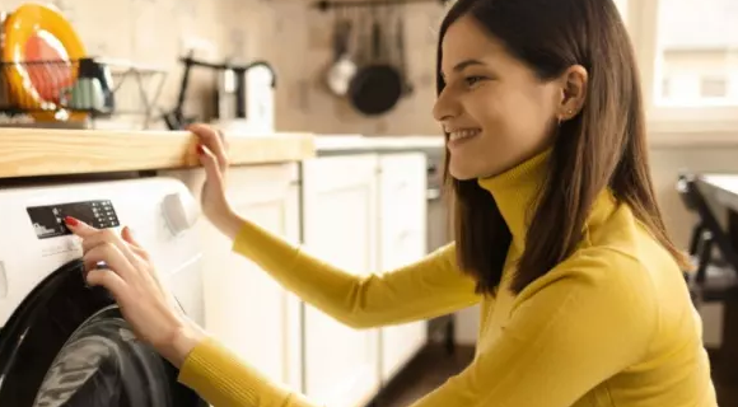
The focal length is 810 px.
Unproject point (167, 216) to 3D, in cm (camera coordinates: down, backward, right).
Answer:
(2, -106, -27)

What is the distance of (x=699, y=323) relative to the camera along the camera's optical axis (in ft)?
3.69

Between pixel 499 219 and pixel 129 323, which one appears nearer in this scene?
pixel 129 323

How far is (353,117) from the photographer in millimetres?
3661

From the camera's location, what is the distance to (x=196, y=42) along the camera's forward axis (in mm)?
2542

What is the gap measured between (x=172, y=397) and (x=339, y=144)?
43.2 inches

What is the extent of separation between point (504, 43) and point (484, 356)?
39 cm

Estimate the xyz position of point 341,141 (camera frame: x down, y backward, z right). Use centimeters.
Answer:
(-16, -209, -7)

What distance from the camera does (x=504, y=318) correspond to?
3.73 ft

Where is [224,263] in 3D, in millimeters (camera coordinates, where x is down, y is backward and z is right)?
(104, -1379, -248)

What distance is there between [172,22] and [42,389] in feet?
5.63

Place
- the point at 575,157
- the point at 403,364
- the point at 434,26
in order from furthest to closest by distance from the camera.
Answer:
1. the point at 434,26
2. the point at 403,364
3. the point at 575,157

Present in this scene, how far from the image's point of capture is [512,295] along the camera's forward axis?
1.12 m

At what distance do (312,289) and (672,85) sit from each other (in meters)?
2.77

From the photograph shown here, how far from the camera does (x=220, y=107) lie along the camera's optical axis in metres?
2.46

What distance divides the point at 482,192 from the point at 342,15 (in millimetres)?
2507

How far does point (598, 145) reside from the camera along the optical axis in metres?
1.04

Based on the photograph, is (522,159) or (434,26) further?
(434,26)

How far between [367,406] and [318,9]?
6.44ft

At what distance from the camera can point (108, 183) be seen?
100 cm

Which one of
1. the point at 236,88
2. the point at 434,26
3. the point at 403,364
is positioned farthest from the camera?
the point at 434,26

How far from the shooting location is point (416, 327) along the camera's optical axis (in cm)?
302
